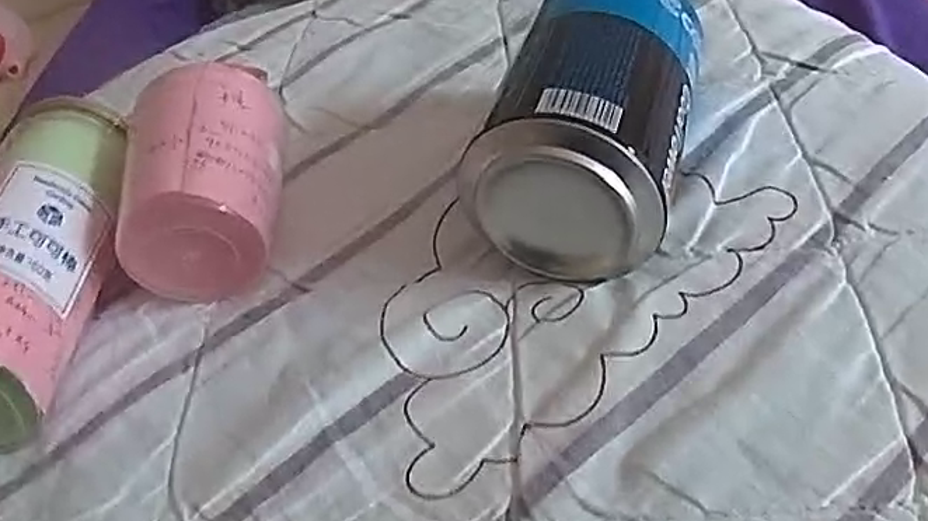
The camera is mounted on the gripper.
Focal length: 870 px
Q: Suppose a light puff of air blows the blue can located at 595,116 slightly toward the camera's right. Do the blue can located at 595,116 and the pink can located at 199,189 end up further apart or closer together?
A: further apart
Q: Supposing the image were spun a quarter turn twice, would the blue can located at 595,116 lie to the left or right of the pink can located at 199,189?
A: left
